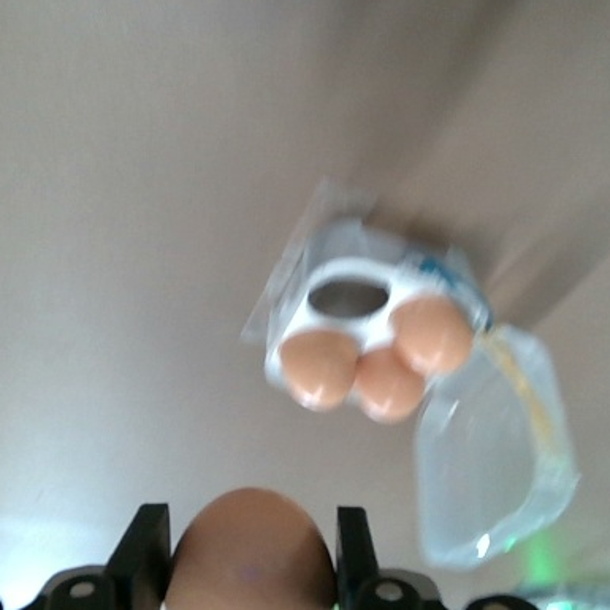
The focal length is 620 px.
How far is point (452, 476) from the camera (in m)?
0.346
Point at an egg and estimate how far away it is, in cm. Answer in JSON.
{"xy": [434, 336], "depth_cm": 29.8}
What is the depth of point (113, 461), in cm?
51.0
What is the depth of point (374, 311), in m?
0.322
